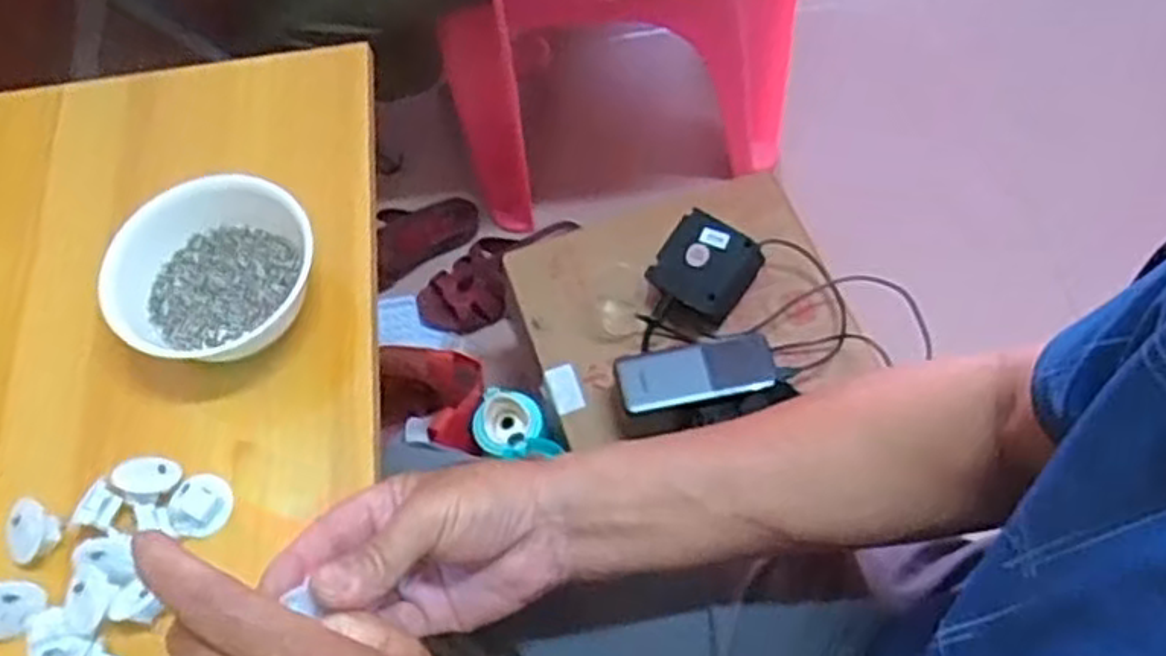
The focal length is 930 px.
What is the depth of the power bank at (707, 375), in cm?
76.6
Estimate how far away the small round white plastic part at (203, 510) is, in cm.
49.0
